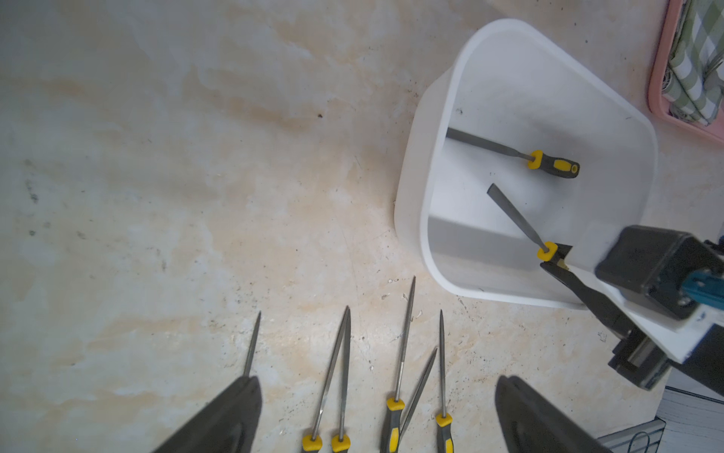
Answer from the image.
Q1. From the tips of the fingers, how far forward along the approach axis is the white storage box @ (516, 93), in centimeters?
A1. 17.0 centimeters

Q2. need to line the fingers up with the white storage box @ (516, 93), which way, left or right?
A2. Right

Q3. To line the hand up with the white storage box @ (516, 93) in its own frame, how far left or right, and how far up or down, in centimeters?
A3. 12.1 centimeters to the right; 9.2 centimeters up

